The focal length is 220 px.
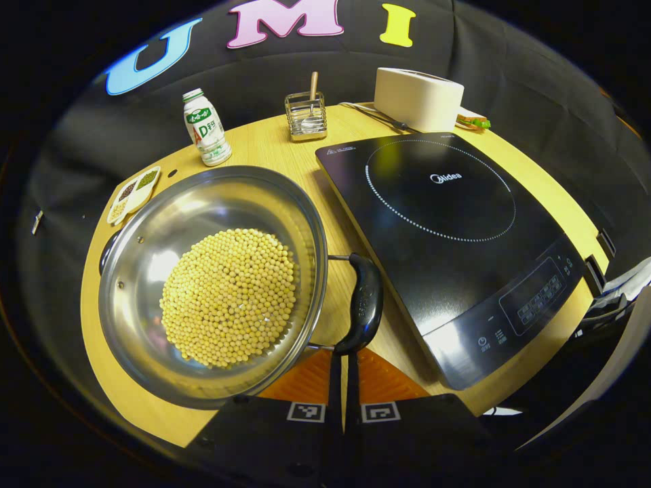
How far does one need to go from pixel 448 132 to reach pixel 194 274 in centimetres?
46.6

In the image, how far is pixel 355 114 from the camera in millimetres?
467

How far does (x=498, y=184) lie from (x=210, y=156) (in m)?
0.496

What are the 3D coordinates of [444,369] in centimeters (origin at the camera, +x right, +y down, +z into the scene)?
(8.9, 10.9, 12.1)

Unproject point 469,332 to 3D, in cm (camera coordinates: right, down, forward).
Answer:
(11.5, 8.1, 13.3)

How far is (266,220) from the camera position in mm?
241

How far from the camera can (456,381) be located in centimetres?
11.3

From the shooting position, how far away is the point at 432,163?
0.797 ft

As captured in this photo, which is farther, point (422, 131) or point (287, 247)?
point (422, 131)

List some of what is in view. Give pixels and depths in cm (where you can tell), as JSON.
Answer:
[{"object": "sandwich", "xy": [472, 120], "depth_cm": 38.2}, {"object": "small bottle", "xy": [204, 136], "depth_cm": 31.5}, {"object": "white toaster", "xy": [418, 98], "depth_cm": 30.7}, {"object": "stick", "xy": [313, 85], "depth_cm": 35.1}, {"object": "black induction cooktop", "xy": [454, 223], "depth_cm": 18.9}, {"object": "steel pot", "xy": [137, 250]}]

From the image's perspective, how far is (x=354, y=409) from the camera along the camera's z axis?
0.201 ft

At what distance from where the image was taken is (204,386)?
0.128 m

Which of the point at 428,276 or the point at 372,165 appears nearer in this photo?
the point at 428,276

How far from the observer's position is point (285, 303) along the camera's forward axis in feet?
0.650

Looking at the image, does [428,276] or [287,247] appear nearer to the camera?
[428,276]

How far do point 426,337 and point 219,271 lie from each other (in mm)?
220

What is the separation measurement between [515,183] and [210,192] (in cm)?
42.3

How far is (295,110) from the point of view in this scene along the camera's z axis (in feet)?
1.105
